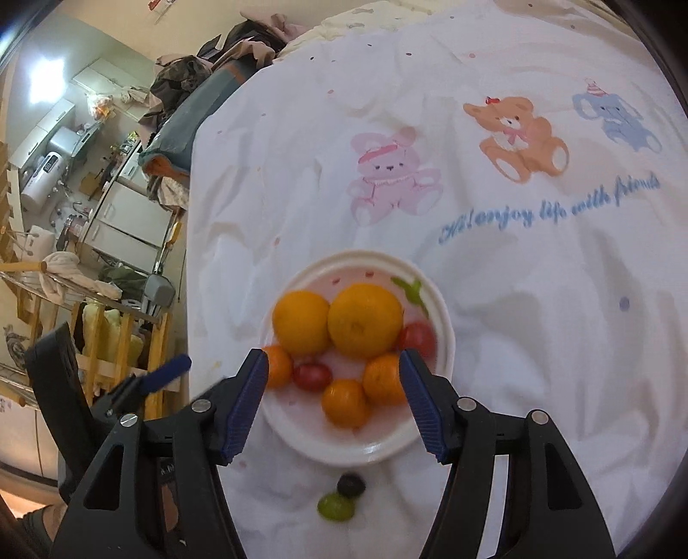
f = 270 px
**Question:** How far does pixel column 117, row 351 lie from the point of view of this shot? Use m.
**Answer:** 1.214 m

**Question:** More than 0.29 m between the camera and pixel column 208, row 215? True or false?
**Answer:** true

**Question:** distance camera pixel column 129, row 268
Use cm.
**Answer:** 181.7 cm

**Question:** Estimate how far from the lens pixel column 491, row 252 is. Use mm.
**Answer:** 184 mm

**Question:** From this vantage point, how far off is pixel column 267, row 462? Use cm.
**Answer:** 23.3 cm

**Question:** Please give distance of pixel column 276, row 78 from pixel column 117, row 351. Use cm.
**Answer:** 168.0 cm

